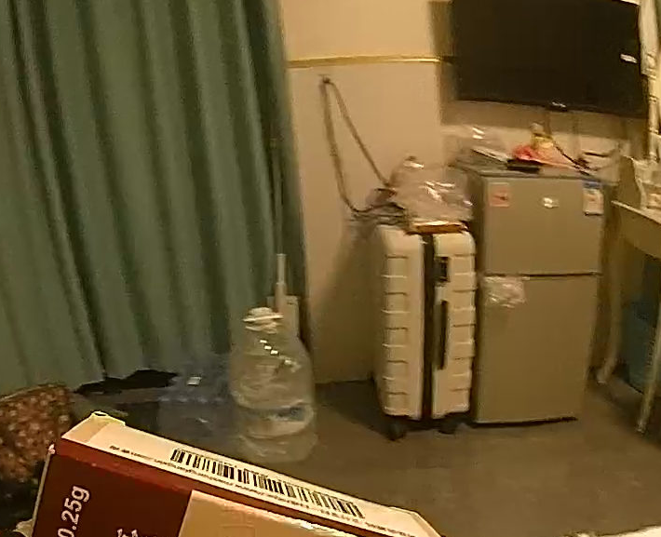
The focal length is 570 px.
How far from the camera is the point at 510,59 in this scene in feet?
5.731

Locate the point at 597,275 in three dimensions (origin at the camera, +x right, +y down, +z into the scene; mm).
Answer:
(822, -13, 1640)

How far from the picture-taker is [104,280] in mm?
2010

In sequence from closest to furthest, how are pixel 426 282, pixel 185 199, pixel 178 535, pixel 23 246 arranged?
pixel 178 535 → pixel 426 282 → pixel 23 246 → pixel 185 199

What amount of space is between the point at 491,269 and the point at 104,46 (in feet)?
4.761

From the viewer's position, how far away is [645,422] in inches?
67.38

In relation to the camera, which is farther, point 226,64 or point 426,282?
point 226,64

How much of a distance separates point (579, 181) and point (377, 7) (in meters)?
0.834

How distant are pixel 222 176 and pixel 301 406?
2.764 feet

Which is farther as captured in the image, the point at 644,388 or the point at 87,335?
the point at 87,335

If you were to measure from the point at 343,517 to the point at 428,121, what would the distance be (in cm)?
189.9

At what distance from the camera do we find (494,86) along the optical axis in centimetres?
177.3

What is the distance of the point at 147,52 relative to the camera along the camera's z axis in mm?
1824

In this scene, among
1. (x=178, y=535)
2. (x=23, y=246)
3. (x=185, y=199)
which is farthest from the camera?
(x=185, y=199)

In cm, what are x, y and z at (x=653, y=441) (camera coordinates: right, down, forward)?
(109.4, 49.6, 163.1)

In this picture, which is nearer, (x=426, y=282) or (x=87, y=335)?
(x=426, y=282)

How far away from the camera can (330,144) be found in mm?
1901

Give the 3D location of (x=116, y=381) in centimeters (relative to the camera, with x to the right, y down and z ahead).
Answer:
(-84.2, 43.4, 213.2)

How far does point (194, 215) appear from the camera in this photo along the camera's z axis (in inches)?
78.88

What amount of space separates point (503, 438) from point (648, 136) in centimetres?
119.5

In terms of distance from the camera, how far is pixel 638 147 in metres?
1.875

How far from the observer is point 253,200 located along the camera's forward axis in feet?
6.523

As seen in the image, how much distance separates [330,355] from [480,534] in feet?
3.077
